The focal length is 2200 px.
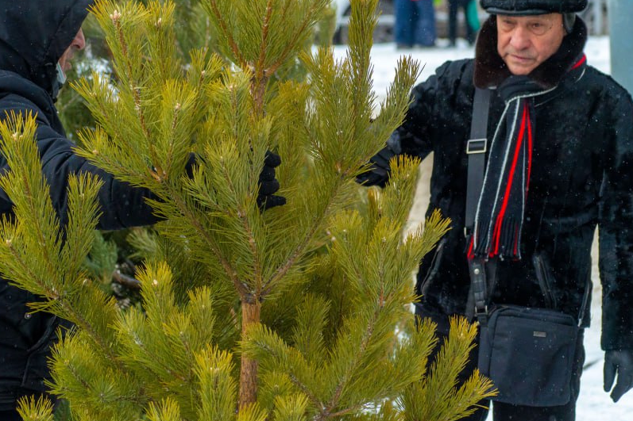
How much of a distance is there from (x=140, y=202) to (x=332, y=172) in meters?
0.35

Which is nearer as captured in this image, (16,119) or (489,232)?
(16,119)

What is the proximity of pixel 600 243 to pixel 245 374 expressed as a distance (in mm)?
1574

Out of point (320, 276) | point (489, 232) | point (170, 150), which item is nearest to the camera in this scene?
point (170, 150)

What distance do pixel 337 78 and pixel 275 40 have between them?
0.12 metres

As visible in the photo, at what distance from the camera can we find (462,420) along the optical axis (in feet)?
17.8

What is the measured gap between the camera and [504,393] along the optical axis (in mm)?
5045

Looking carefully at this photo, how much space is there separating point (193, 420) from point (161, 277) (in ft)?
1.06

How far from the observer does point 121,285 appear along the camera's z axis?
21.9 feet

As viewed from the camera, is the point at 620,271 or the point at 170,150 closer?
the point at 170,150

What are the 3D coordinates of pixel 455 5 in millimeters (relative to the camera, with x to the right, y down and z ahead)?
(1657, -2444, 26211)

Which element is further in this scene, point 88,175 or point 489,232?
point 489,232

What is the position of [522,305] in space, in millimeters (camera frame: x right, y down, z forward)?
(491, 228, 5255)

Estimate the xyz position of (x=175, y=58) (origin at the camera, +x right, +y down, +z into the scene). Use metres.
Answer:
(-0.23, -0.25, 3.68)

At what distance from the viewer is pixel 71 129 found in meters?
6.79

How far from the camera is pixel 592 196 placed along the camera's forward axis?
17.4ft

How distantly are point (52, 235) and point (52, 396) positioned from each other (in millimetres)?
1278

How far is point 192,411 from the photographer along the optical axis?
369 centimetres

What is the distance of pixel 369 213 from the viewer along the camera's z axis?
3912 millimetres

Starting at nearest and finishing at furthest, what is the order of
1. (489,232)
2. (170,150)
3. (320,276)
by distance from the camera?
(170,150)
(320,276)
(489,232)

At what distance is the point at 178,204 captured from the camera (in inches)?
142

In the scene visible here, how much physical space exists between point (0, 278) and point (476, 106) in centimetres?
163

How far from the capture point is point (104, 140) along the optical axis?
3.51 meters
